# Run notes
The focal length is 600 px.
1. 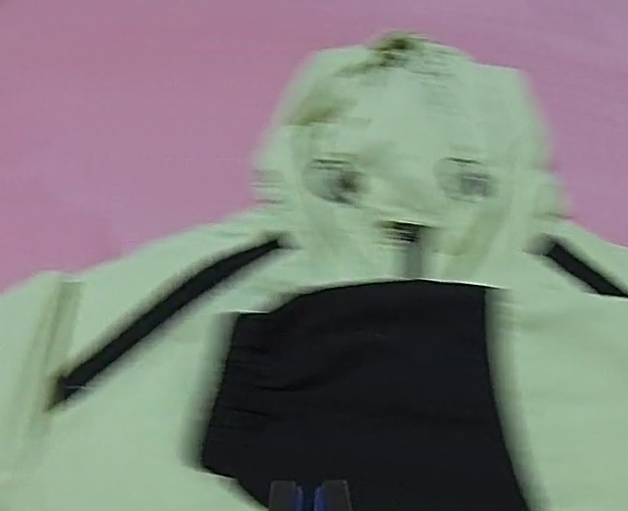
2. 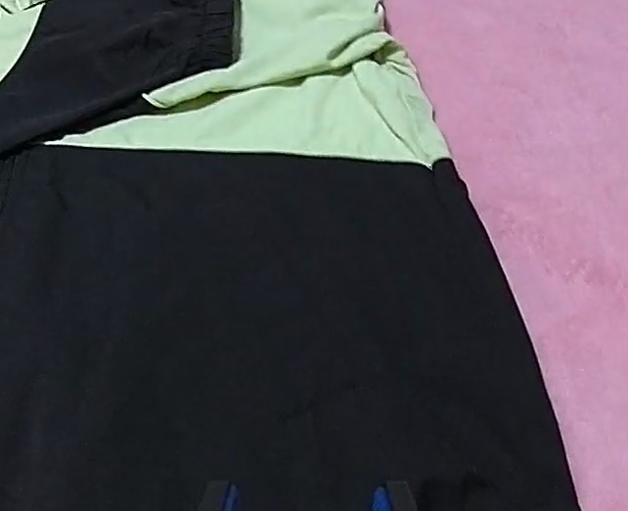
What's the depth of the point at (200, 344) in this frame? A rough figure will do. 26 cm
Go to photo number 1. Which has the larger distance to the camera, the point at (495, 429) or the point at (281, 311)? the point at (281, 311)
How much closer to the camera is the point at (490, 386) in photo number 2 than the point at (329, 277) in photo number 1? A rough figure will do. 18 cm
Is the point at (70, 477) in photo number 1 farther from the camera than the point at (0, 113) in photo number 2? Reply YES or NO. NO
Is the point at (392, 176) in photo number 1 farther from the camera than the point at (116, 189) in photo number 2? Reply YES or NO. YES
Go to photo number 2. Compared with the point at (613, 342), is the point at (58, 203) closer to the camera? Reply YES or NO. NO
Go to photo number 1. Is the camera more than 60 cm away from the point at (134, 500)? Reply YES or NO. NO
